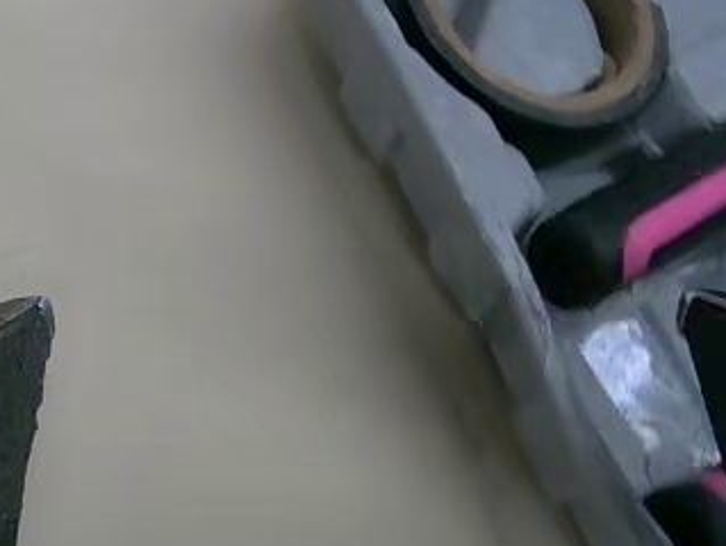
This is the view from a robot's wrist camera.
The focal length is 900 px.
(1) does the camera sit more than 7 centimeters from the black tape roll @ column 531, row 7
Solution: Yep.
(2) i need the depth for the point at column 465, row 435
Tell me briefly.
Solution: The depth is 12.4 centimeters.
(3) Is the point at column 656, row 394 out past 30 centimeters from the camera?
Solution: Nope.
(4) Can you tell how far the point at column 508, row 51 is from the camera? Tell me briefly.
Solution: I'd say 13.3 centimeters.
(5) Which one is less deep in the scene, the point at column 17, row 337 or the point at column 331, row 46? Tell me briefly.
Solution: Should be the point at column 17, row 337.
(6) The point at column 579, row 14 is how far from the camera? Tell me briefly.
Solution: 13.9 centimeters or so.
(7) What's the distance to the point at column 444, row 246 from the camera position? Tell me briefly.
Solution: Somewhere near 12.4 centimeters.
